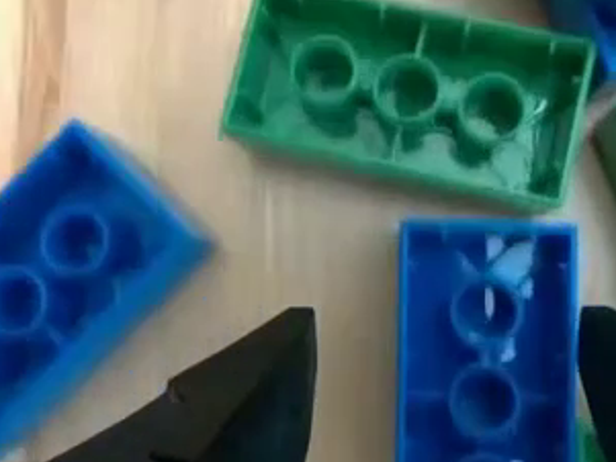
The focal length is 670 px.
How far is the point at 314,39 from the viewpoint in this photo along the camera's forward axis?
11.9cm

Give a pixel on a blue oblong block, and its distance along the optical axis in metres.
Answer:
(484, 409), 0.113 metres

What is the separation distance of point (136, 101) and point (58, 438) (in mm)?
73

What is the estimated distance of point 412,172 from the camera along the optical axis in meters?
0.118

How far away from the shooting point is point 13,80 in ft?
0.502

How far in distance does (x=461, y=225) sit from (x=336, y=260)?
33mm

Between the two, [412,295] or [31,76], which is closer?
[412,295]

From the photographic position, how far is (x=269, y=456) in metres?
0.080

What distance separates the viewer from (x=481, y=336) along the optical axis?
0.114 metres

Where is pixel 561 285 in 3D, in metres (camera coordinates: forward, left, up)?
(0.114, -0.045, -0.010)

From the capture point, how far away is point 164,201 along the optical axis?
12.5 centimetres

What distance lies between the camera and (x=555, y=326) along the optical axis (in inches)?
4.46

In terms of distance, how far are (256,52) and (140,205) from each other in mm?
36

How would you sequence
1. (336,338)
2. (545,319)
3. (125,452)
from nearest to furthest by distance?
(125,452) < (545,319) < (336,338)

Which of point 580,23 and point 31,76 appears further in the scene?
point 31,76

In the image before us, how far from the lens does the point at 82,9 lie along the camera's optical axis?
0.152 m

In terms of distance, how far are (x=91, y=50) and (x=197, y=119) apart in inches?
1.14

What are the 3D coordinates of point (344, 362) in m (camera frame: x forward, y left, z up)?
(0.137, -0.008, -0.027)
